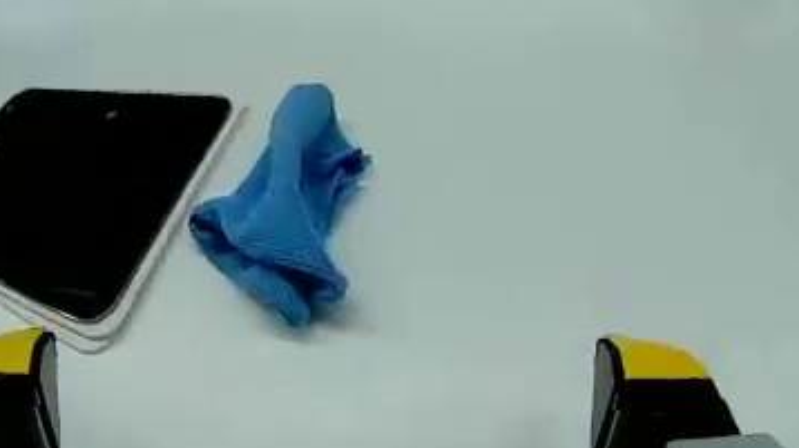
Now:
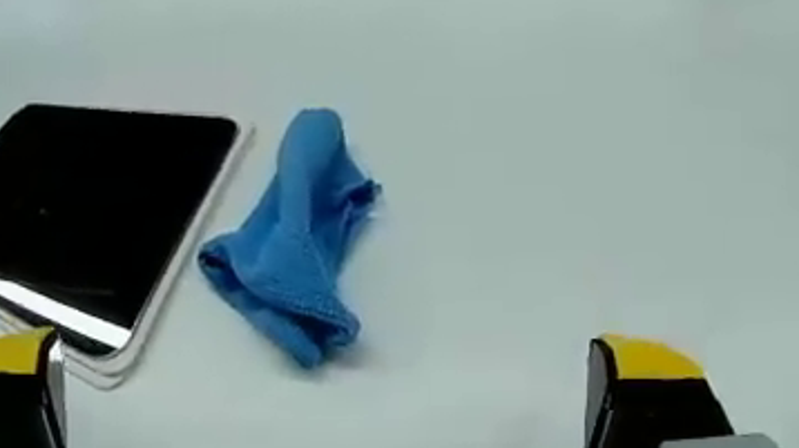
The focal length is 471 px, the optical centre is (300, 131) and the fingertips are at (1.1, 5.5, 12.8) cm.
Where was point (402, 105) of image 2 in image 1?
[392, 87]
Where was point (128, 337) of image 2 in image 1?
[116, 301]
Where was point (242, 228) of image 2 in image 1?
[233, 193]
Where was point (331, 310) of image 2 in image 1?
[319, 265]
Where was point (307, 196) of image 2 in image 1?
[297, 161]
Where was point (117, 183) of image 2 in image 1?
[111, 159]
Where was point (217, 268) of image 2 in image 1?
[207, 232]
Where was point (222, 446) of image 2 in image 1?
[207, 408]
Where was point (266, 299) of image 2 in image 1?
[255, 256]
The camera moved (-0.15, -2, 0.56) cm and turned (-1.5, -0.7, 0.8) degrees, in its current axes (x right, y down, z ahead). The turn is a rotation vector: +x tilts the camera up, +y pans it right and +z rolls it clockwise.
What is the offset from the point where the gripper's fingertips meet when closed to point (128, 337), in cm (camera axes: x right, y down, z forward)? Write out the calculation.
Match in image 1: (116, 301)
Lens distortion: too large to triangulate
Depth by eye ≈ 18.2 cm
Right of the camera ≈ -7.6 cm
Down from the camera ≈ 9.0 cm
Offset = (right, down, depth) − fingertips = (-7.6, 9.0, 18.2) − (1.1, 5.5, 12.8) = (-8.7, 3.5, 5.4) cm
Is that point where the fingertips would close? no
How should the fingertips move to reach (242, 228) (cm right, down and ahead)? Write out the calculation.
Match in image 1: (233, 193)
Lens distortion: small
Without the rotation = (233, 193) rotated by (1.5, 0.7, -0.8) degrees = (240, 181)
Shift in y = 181 − 228 = -47 px
Pixels from centre = 181 − 131 = 50 px
Depth = (focal length × move down − pixels from centre × move ahead) ÷ shift = (471 × (-2) − 50 × 0.56) ÷ (-47) = (-942 − 28) ÷ (-47) = -970 ÷ (-47) = 20.6 cm
Right of the camera = (x − centre x) × depth ÷ focal length = (242 − 300) × 20.6 ÷ 471 = -2.5 cm
Down from the camera = (y − centre y) × depth ÷ focal length = (228 − 131) × 20.6 ÷ 471 = 4.2 cm
Offset = (right, down, depth) − fingertips = (-2.5, 4.2, 20.6) − (1.1, 5.5, 12.8) = (-3.6, -1.3, 7.8) cm
Is that point where the fingertips would close? no
